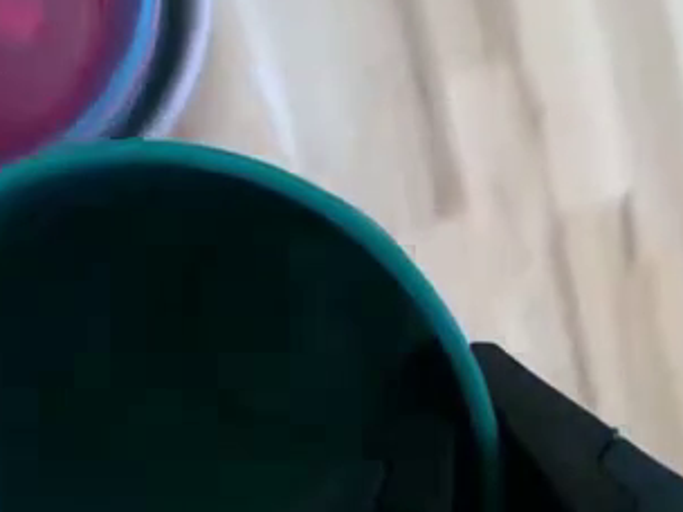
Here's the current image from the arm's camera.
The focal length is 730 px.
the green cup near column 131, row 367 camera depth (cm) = 13.9
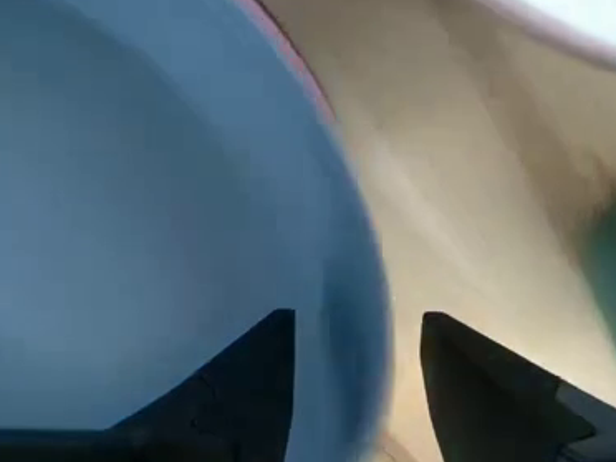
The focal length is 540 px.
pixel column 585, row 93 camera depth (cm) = 17.7
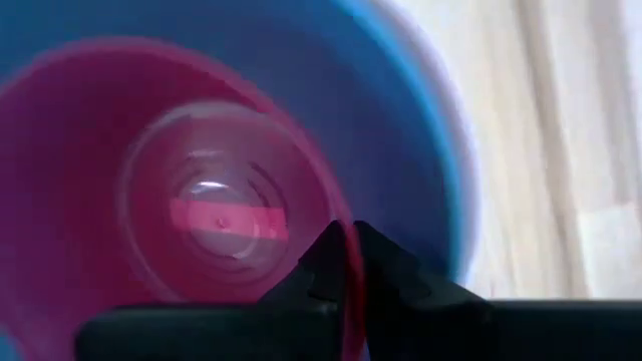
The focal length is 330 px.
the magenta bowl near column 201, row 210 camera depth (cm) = 14.6
